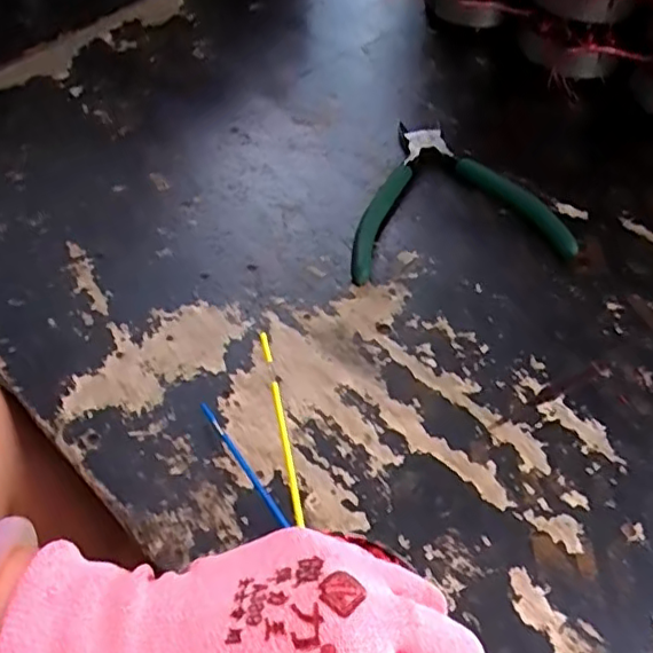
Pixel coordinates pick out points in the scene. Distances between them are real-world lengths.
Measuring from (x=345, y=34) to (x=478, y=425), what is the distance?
355 millimetres

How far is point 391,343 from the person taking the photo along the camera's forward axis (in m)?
0.367

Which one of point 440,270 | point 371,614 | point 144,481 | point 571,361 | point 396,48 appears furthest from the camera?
point 396,48

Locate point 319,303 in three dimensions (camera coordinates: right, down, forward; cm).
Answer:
(-0.4, -1.4, 38.6)

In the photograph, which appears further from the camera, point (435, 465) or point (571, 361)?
point (571, 361)

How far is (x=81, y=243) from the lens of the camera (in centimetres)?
41.7

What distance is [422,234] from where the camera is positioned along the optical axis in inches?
16.35

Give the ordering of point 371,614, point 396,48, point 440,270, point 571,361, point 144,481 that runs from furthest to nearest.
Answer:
point 396,48 > point 440,270 > point 571,361 > point 144,481 > point 371,614

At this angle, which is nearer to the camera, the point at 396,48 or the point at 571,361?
the point at 571,361

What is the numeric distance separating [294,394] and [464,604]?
12.9 centimetres

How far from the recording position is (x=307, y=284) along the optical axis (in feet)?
1.292

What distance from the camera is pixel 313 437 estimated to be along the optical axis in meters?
0.334

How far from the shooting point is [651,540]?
29.7 cm

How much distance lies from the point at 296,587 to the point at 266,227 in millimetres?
258

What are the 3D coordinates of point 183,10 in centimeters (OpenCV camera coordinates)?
(-12.2, -27.0, 57.2)

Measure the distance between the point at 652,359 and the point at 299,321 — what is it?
0.624 feet

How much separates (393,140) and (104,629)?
0.357 m

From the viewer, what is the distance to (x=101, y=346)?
36.9 centimetres

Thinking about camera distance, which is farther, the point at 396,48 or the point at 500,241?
the point at 396,48

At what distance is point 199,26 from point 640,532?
0.486 metres

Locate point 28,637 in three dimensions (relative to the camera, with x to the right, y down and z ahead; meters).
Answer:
(-0.090, 0.093, 0.201)

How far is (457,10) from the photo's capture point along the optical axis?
1.713ft

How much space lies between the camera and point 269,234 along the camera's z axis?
0.417 metres
